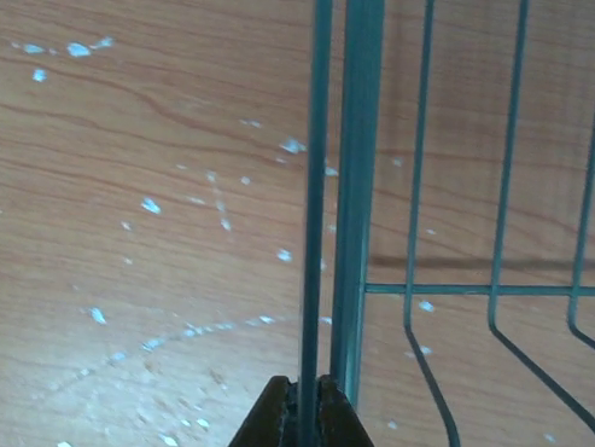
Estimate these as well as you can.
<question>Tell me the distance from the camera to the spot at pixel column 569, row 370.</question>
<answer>approx. 18.4 centimeters</answer>
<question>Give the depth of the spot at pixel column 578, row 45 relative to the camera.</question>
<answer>approx. 16.9 centimeters</answer>
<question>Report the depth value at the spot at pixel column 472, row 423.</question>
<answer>approx. 18.5 centimeters</answer>
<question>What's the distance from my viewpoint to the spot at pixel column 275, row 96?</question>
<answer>approx. 16.9 centimeters</answer>
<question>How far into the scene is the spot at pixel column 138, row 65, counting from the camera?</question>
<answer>approx. 16.7 centimeters</answer>
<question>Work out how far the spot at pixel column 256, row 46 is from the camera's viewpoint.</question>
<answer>approx. 16.7 centimeters</answer>
